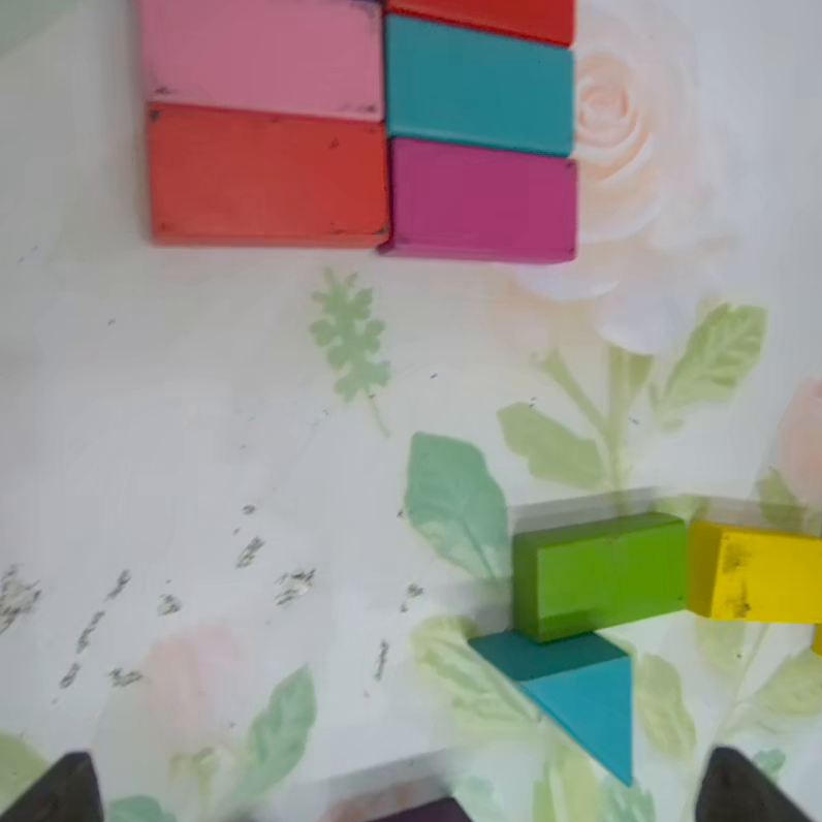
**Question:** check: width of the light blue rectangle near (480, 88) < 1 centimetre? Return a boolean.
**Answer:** False

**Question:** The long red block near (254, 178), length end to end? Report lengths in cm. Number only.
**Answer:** 5.9

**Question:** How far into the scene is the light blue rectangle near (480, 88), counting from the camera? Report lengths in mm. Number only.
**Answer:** 196

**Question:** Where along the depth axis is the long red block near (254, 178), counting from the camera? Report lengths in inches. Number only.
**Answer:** 6.8

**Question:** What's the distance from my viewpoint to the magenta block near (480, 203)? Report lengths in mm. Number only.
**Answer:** 198

